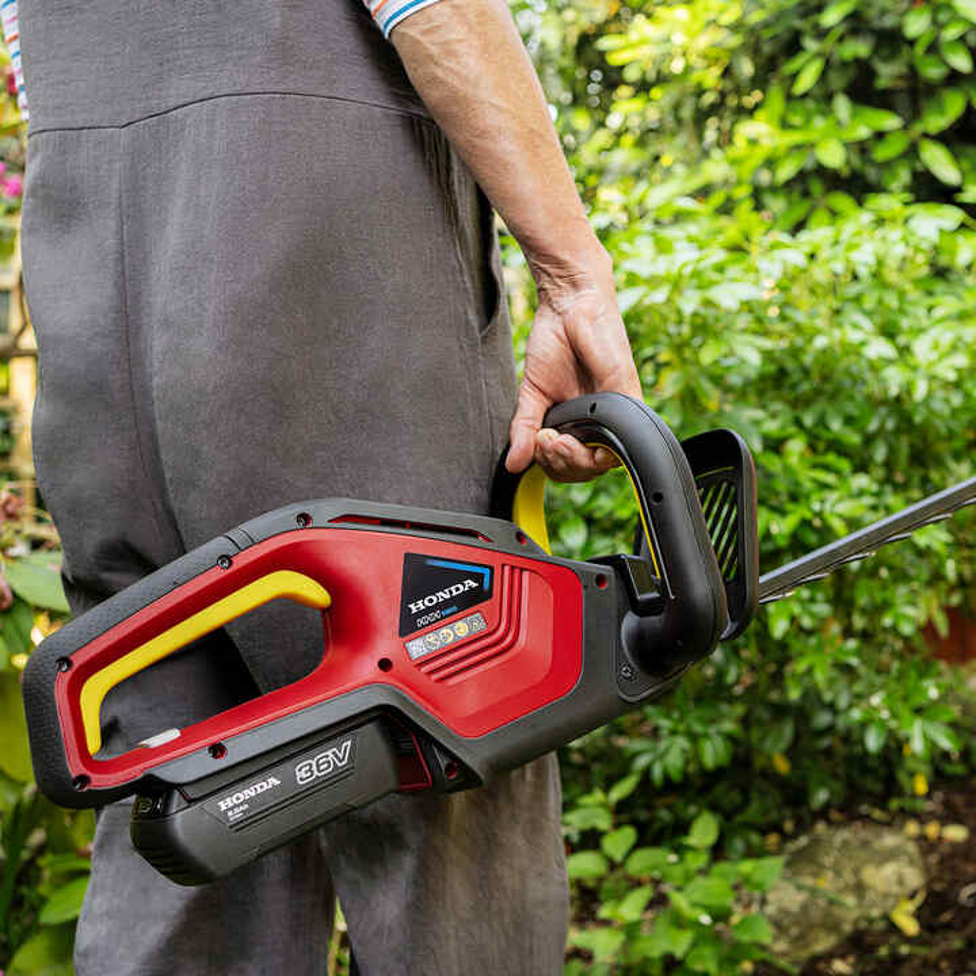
Prompt: Estimate how far from the lens the hedge trimmer is. Tell me briefly.
Response: Approximately 1168 mm.

Prompt: Is the camera more than 2000 mm away from the battery pack? True or false?
Response: false

Prompt: depth from camera for the yellow front handle at [187, 635]
Tell me briefly.
Response: Depth: 1123 mm.

